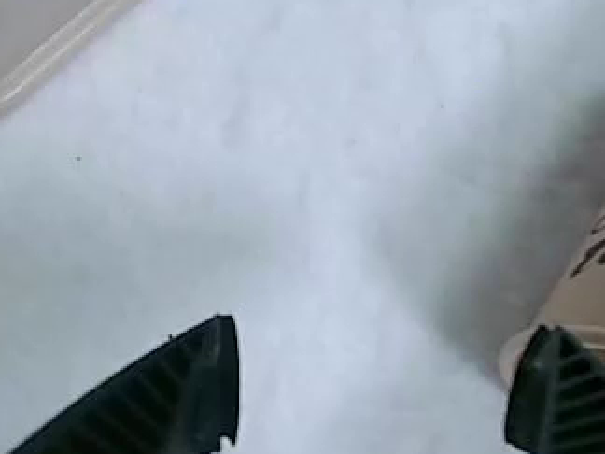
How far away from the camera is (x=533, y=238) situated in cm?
18.6

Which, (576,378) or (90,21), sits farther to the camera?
(90,21)

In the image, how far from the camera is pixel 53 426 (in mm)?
102

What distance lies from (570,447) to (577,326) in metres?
0.042

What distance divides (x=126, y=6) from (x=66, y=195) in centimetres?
4.3

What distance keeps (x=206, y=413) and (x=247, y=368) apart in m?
0.056

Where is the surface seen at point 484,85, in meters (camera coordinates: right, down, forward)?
(0.041, -0.032, 0.190)

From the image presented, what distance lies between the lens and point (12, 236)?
17.0 centimetres

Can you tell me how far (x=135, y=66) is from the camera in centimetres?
18.0

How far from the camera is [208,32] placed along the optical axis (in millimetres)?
183

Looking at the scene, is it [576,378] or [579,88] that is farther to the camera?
[579,88]

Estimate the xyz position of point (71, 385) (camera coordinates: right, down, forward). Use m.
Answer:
(-0.046, 0.032, 0.167)

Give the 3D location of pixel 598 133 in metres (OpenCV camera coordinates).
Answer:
(0.067, -0.021, 0.192)

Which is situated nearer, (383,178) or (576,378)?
(576,378)

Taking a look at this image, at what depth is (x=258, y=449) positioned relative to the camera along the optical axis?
0.170 meters

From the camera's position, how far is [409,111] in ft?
0.612

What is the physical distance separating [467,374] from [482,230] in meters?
0.031

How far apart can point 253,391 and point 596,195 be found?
88mm

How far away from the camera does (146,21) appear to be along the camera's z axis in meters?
0.182

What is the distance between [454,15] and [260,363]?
8.9cm

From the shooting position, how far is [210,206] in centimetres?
17.7
